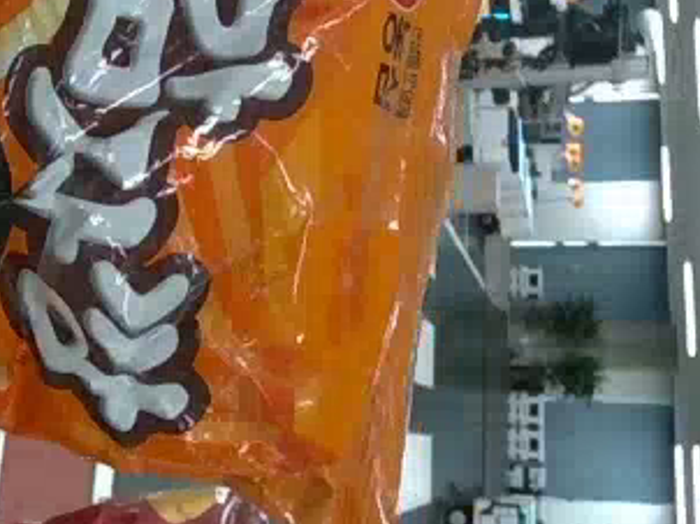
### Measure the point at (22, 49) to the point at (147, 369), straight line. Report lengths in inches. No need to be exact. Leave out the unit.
2

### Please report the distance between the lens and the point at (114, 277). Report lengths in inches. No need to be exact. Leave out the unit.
6

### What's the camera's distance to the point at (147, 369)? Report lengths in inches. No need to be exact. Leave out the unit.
6

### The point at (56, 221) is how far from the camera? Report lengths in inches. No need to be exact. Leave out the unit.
6

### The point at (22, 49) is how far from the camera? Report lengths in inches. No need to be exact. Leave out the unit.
6

